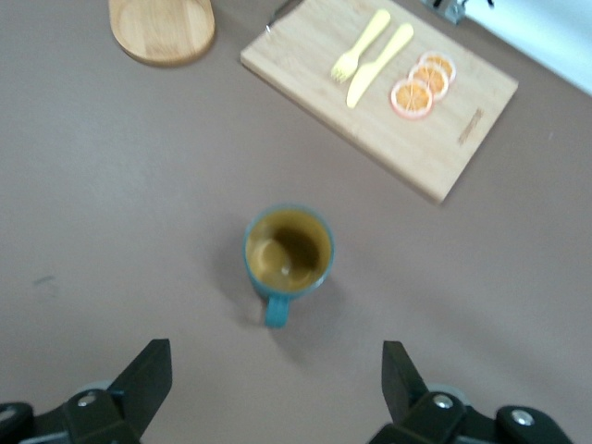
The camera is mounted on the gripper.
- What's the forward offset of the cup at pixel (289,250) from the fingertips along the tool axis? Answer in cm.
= 24.8
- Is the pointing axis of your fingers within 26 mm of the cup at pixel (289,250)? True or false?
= true
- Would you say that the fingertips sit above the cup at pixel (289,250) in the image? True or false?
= false
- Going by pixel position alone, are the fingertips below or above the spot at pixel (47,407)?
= above
